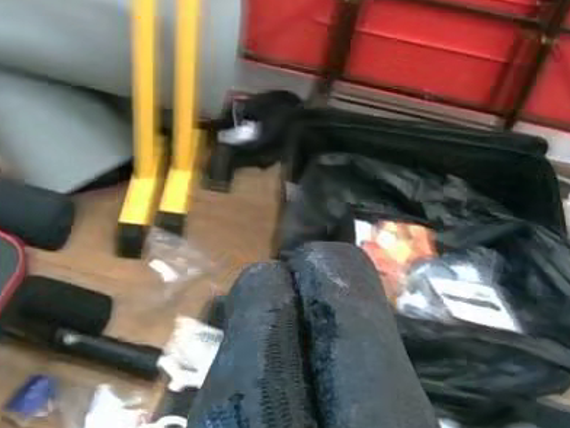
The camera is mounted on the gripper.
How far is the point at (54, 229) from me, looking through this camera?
56.9 centimeters
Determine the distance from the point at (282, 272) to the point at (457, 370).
88.7 centimeters
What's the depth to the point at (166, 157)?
127.8 centimeters
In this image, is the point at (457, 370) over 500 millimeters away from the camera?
yes
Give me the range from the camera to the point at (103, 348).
94.9 centimeters
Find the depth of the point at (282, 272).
9.3 centimeters
